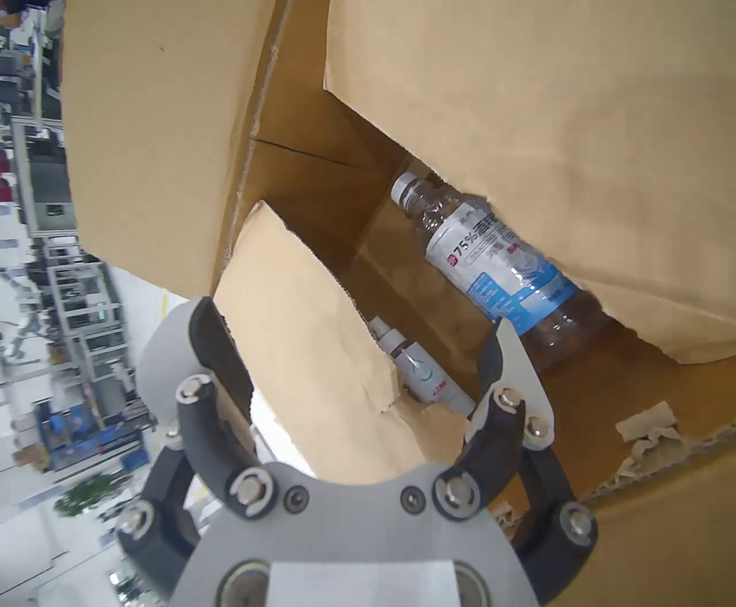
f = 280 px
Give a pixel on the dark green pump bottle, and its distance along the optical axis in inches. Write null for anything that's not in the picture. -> null
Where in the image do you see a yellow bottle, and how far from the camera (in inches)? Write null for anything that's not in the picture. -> null
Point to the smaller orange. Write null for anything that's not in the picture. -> null
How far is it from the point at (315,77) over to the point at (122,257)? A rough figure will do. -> 8 inches.
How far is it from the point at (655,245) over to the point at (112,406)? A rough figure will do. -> 229 inches.
